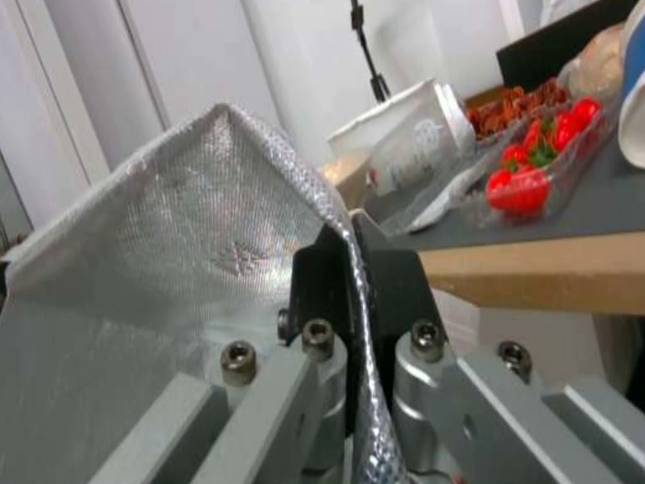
Q1. Compare the depth of the surface at [471, 445] and the surface at [133, 232]; which is closer to the camera?
A. the surface at [471, 445]
B. the surface at [133, 232]
A1. A

Q2. Estimate how far the surface at [26, 126] lies from the surface at [449, 390] in the physical scene.
A. 48.1 inches
B. 86.3 inches
C. 26.8 inches
A2. A

Q3. Estimate the distance from the camera to the surface at [251, 83].
A. 94.4 inches
B. 53.5 inches
C. 30.3 inches
A3. B

Q4. checking depth order, the surface at [628, 51] or the surface at [449, 390] nearer the camera?
A. the surface at [449, 390]
B. the surface at [628, 51]
A4. A

Q5. what is distance between the surface at [251, 83] and the surface at [628, 51]
A. 46.5 inches
B. 29.0 inches
C. 11.2 inches
D. 18.0 inches
A5. A

Q6. What's the distance to the surface at [26, 126] from the camera position?
A. 19.0 inches
B. 39.2 inches
A6. B

Q7. What depth would a depth sensor at the camera report for the surface at [441, 388]?
A. 7.4 inches
B. 3.5 inches
A7. B

